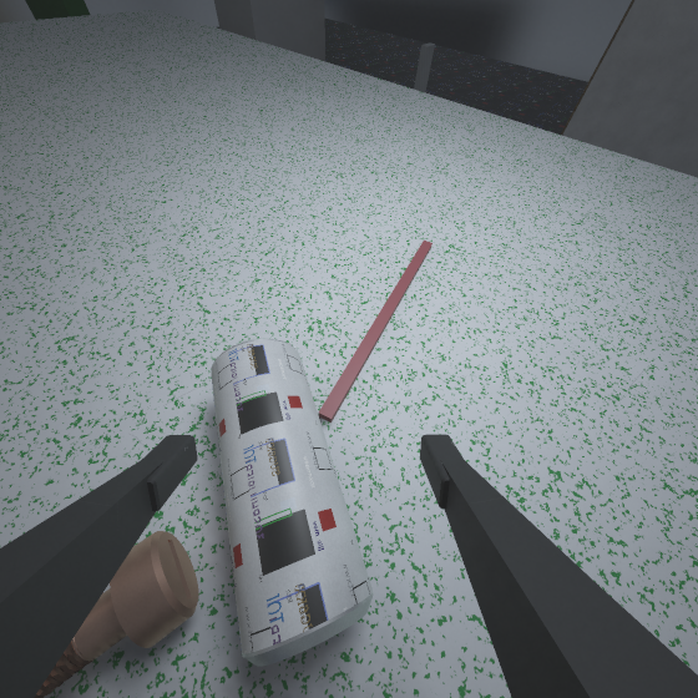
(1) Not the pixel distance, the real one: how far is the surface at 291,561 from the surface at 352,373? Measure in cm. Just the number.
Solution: 12
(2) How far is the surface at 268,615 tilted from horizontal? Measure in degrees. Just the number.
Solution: 26
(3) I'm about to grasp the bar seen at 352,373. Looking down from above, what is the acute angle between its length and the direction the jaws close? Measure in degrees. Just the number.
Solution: 63
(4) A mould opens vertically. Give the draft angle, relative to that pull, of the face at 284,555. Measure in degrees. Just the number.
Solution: 85
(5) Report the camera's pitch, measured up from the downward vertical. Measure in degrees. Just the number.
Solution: 35
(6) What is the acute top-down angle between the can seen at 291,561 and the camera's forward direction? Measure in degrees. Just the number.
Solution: 23
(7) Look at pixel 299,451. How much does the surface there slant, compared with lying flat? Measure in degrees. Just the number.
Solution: 27
